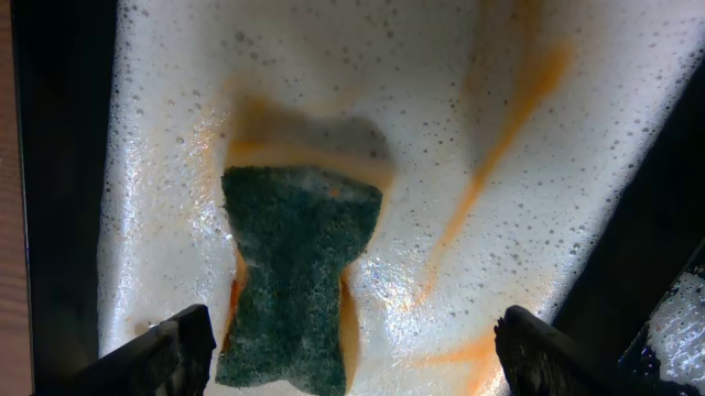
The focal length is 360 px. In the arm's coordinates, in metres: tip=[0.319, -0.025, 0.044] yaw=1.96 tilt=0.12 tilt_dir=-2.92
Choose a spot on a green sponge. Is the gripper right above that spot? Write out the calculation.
Green sponge: pixel (302, 209)
Spot straight below the gripper: (351, 277)
Offset right in the picture ≈ -0.015 m
Offset up in the picture ≈ 0.024 m
Picture right, in the arm's axes = (cos(yaw), sin(yaw)) = (cos(1.96), sin(1.96)) = (-0.379, 0.925)
Picture up, in the arm's axes = (-sin(yaw), cos(yaw)) = (-0.925, -0.379)
Move = offset right × picture right + offset up × picture up = -0.015 × (-0.379, 0.925) + 0.024 × (-0.925, -0.379) = (-0.017, -0.023) m
Target = tip + move = (0.319, -0.025) + (-0.017, -0.023) = (0.302, -0.048) m
Distance to move = √((-0.017)² + (-0.023)²) = 0.029 m
Lined up (within 0.02 m)? 0.029 ≥ 0.02, so no
